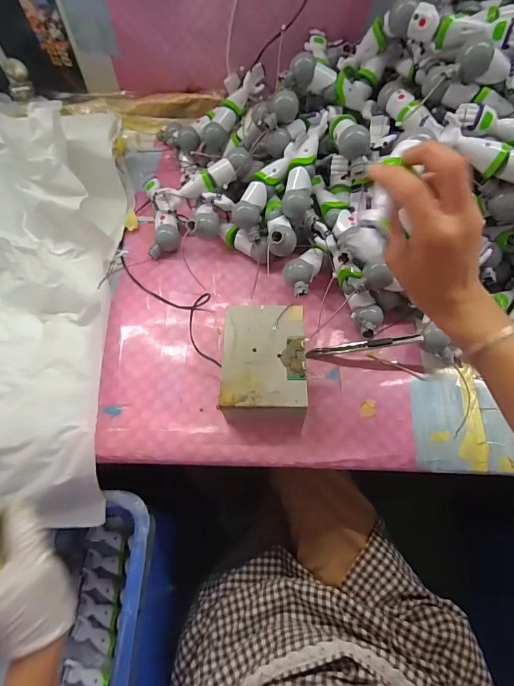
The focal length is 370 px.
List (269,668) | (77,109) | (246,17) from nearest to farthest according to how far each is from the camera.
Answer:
(269,668) → (246,17) → (77,109)

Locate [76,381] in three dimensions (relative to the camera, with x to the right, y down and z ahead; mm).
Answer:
(-218, 46, 443)

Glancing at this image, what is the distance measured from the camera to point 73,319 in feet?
1.55

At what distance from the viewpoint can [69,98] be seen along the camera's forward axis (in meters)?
0.67

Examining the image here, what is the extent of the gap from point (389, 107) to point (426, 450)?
0.42 m

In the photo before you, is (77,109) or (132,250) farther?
(77,109)

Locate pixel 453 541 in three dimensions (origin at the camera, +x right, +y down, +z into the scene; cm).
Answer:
(53.1, 53.8, 99.5)

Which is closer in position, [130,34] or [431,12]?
[431,12]

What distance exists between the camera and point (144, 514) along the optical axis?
435 mm

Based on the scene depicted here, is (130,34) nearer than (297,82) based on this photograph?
No

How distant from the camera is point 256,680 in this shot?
37.7 centimetres

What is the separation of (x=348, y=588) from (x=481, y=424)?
0.26 metres

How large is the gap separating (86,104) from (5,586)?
0.73m

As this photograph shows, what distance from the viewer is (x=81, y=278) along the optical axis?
47.4 centimetres

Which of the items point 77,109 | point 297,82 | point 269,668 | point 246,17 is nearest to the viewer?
point 269,668

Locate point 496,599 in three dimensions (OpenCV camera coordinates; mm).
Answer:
(576, 617, 883)

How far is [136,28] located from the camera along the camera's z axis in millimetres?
576

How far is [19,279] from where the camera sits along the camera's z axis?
0.49 m

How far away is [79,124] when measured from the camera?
0.54 meters

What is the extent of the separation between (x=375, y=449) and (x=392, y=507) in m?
0.89

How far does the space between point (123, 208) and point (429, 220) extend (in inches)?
18.24

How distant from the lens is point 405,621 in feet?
1.42

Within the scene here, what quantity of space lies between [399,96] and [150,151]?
0.41 meters
